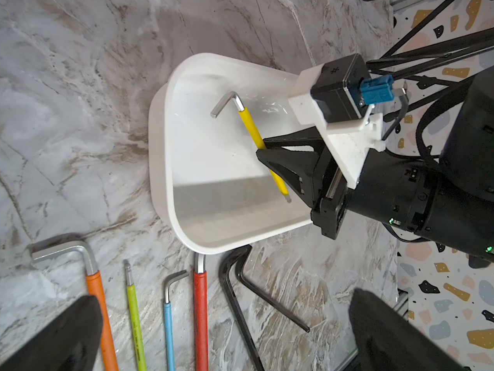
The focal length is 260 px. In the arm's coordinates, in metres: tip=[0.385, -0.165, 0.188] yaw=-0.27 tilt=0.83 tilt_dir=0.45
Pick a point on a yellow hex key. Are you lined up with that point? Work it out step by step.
Yellow hex key: at (231, 96)
Going straight down, the gripper lands at: (101, 228)
Offset right in the picture ≈ 0.113 m
Offset up in the picture ≈ 0.119 m
Picture right, in the arm's axes = (cos(yaw), sin(yaw)) = (cos(-0.27), sin(-0.27)) = (0.964, -0.267)
Picture up, in the arm's axes = (-sin(yaw), cos(yaw)) = (0.267, 0.964)
Move = offset right × picture right + offset up × picture up = 0.113 × (0.964, -0.267) + 0.119 × (0.267, 0.964) = (0.141, 0.085) m
Target = tip + move = (0.385, -0.165) + (0.141, 0.085) = (0.526, -0.080) m
Distance to move = √(0.141² + 0.085²) = 0.165 m
Lined up (within 0.02 m)? 0.165 ≥ 0.02, so no
